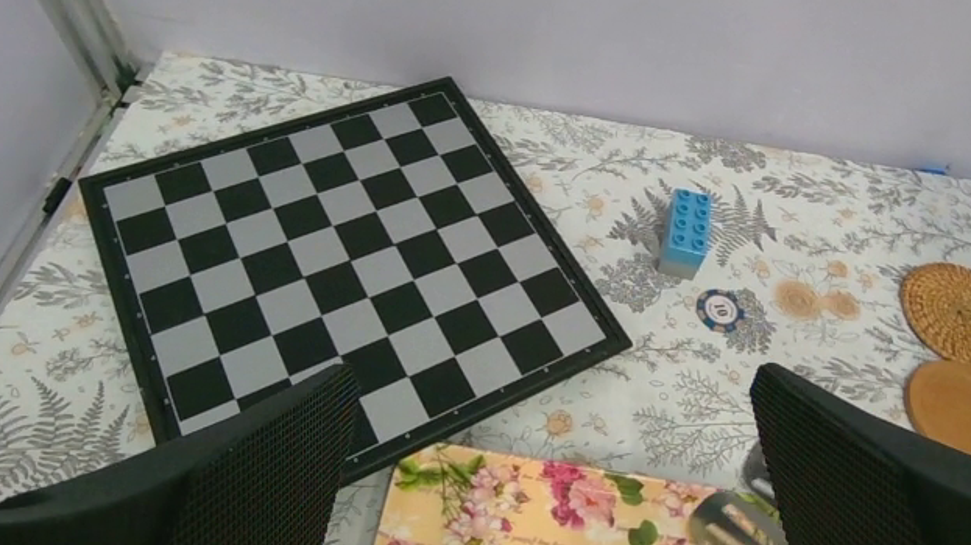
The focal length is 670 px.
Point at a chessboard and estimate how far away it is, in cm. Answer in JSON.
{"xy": [337, 237], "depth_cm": 51.6}
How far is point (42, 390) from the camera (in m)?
0.44
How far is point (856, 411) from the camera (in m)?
0.11
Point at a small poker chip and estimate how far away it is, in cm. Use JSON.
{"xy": [717, 302], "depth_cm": 55.8}
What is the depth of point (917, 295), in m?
0.59
